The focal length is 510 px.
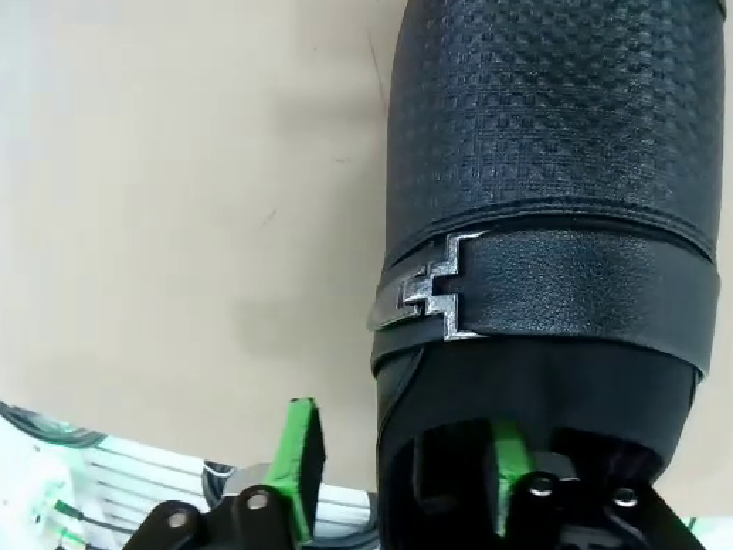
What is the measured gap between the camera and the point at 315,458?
0.123 metres

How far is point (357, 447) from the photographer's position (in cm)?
22.1

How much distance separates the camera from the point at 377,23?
0.496 feet

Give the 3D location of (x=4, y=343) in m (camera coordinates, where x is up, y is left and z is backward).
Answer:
(-0.035, 0.204, -0.237)

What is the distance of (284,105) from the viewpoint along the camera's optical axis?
0.547 feet

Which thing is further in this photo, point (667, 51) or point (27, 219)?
point (27, 219)

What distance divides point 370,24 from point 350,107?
1.11 inches

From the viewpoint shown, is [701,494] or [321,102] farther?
[701,494]

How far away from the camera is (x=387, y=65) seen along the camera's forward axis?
157 millimetres

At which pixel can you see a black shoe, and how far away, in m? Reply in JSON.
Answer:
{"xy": [556, 170], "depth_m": 0.098}

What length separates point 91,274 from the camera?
20.7 centimetres

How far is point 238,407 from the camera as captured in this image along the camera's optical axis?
0.223 metres

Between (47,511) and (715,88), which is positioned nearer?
(715,88)

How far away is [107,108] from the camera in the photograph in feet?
0.576

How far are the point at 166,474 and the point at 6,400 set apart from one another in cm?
23.9

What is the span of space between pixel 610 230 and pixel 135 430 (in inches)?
9.57

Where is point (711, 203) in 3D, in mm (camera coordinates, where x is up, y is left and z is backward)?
(17, -76, -96)

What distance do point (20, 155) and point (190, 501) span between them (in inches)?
15.87
